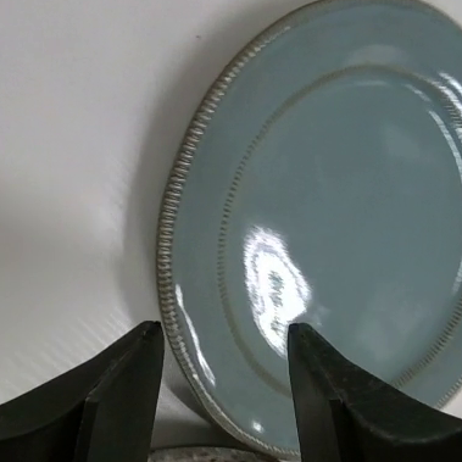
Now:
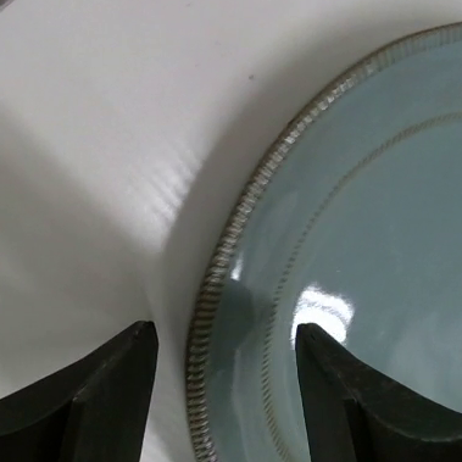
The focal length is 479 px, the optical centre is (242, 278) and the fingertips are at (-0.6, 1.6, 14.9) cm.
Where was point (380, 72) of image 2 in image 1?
[295, 29]
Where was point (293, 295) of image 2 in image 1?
[238, 225]
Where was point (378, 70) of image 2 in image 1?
[293, 27]
